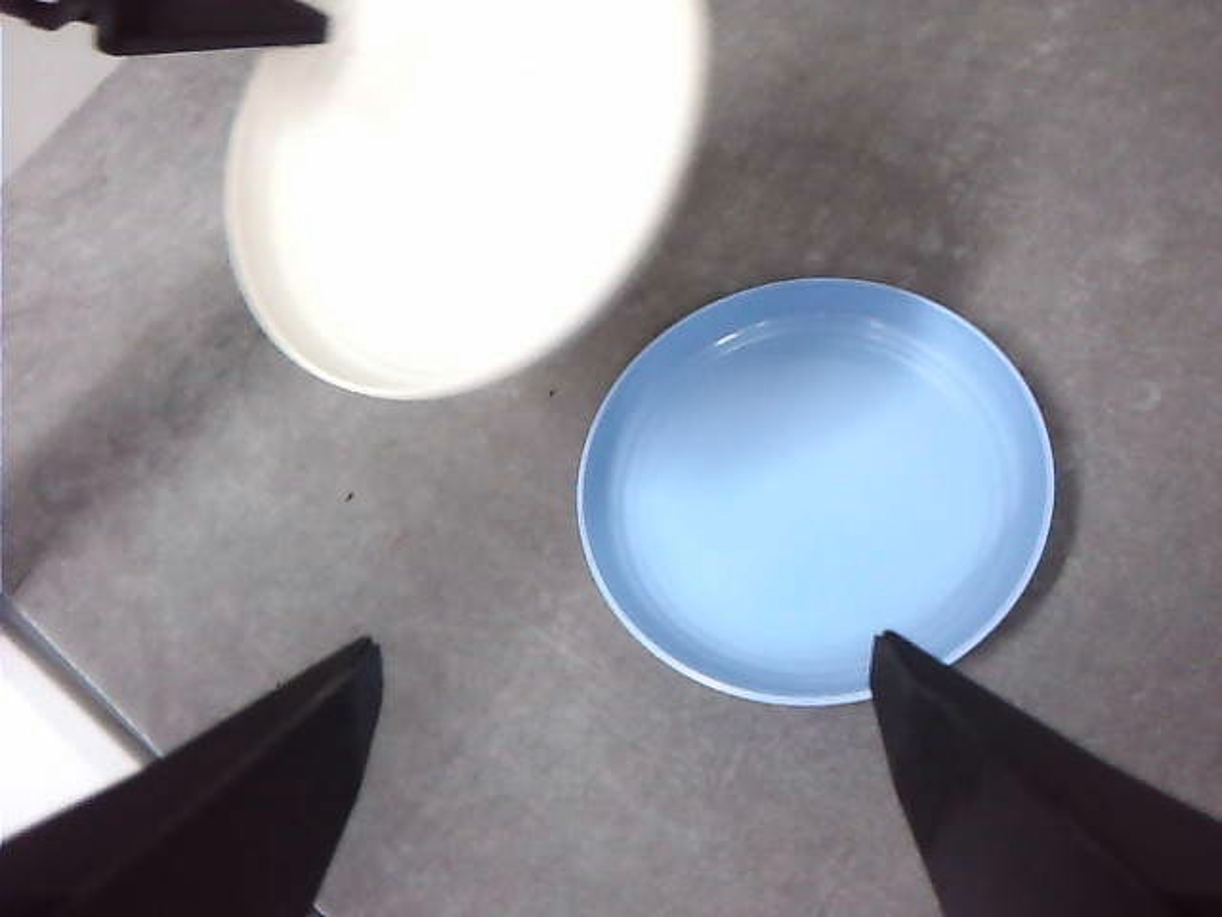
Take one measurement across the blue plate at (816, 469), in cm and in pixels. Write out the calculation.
Actual size ≈ 19.7 cm
Edge pixels: (599, 583), (1029, 395)
Size in pixels = sqrt((1029 - 599)^2 + (583 - 395)^2) = 469 px
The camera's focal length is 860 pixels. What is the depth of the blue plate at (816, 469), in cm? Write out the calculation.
Distance from the camera = focal length * actual size / size in pixels = 860 * 19.7 / 469 = 36.1 cm
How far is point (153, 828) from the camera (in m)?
0.07
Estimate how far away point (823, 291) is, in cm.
40.9
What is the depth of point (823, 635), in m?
0.36
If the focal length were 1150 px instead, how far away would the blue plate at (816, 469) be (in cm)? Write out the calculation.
Distance from the camera = focal length * actual size / size in pixels = 1150 * 19.7 / 469 = 48.3 cm
